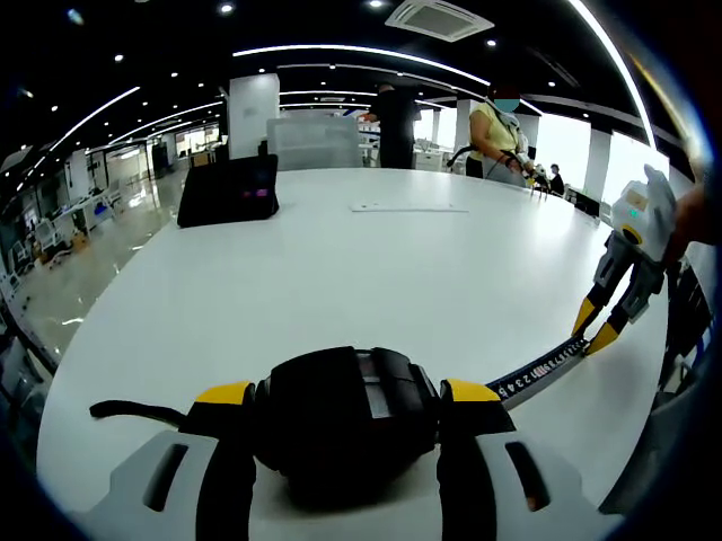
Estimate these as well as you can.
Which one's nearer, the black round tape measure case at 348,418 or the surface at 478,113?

The black round tape measure case at 348,418, I think.

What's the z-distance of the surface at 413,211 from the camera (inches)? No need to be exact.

Roughly 21 inches from the viewpoint.

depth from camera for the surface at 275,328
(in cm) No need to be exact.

The camera is 22 centimetres from the surface at 275,328.

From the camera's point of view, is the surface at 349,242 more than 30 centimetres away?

yep

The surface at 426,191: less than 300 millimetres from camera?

nope

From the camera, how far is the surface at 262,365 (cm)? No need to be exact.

About 18 centimetres from the camera.

